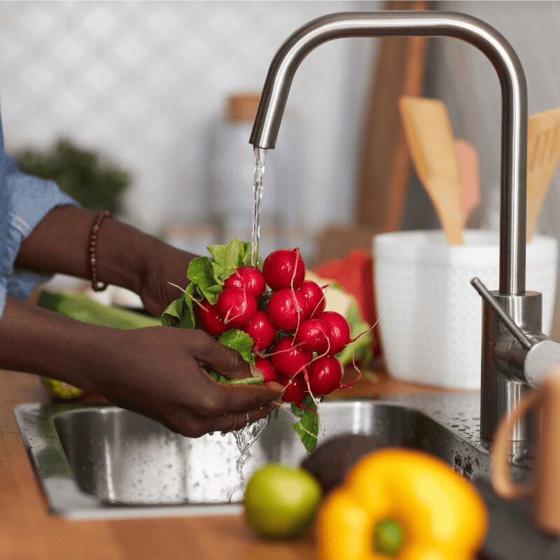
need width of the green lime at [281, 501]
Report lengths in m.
0.06 metres
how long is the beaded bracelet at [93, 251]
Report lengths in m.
0.09 metres
